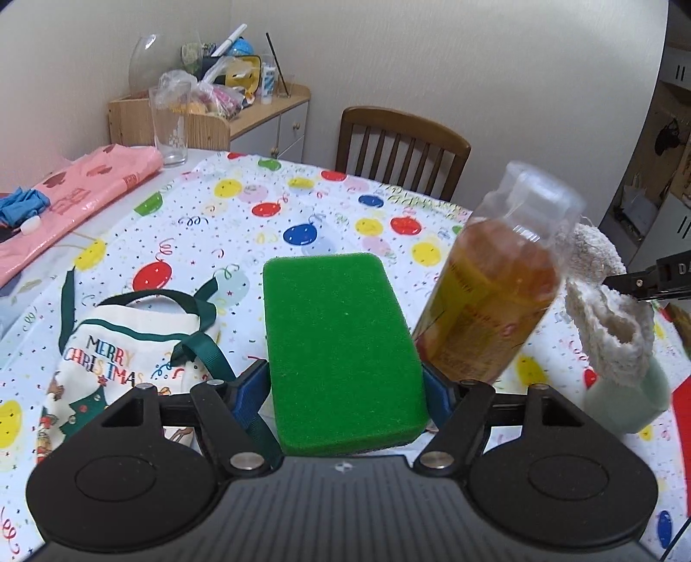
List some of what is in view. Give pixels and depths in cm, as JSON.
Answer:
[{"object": "green sponge", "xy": [340, 354], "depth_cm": 12.8}]

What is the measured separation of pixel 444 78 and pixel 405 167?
0.35m

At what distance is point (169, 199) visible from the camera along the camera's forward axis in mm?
388

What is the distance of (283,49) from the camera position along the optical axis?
86.7 centimetres

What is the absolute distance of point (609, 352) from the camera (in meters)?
0.16

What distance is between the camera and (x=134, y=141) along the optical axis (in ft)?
1.77

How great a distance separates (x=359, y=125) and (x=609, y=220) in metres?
2.58

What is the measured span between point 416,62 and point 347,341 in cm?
105.3

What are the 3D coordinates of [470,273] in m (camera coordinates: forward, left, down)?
(0.142, -0.059, -0.007)

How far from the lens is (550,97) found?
0.79 metres

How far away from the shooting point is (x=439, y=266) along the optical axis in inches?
14.47

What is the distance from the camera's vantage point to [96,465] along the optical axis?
4.4 cm

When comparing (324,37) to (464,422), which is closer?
(464,422)

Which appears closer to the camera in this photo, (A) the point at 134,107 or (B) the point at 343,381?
(B) the point at 343,381

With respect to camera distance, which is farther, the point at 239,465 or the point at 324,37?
the point at 324,37

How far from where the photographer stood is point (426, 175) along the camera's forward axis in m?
1.04

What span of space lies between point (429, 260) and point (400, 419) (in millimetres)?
286

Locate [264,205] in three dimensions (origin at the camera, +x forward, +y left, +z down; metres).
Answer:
(0.404, 0.102, -0.106)
